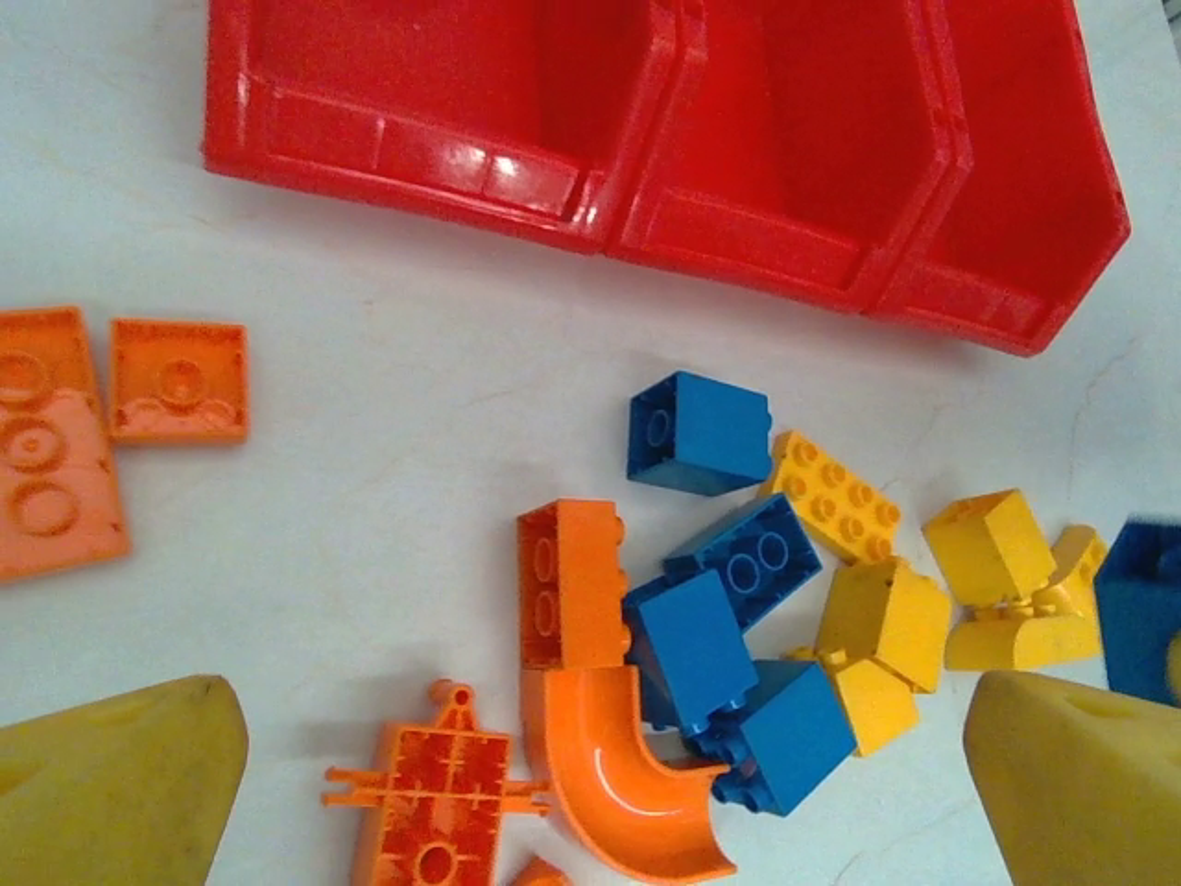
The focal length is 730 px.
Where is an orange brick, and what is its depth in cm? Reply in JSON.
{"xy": [569, 582], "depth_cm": 20.4}
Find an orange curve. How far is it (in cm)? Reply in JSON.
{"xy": [620, 766], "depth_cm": 21.6}
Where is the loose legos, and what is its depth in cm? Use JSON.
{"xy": [740, 610], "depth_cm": 24.7}
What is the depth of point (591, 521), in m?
0.212
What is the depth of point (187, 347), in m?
0.194
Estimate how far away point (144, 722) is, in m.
0.079
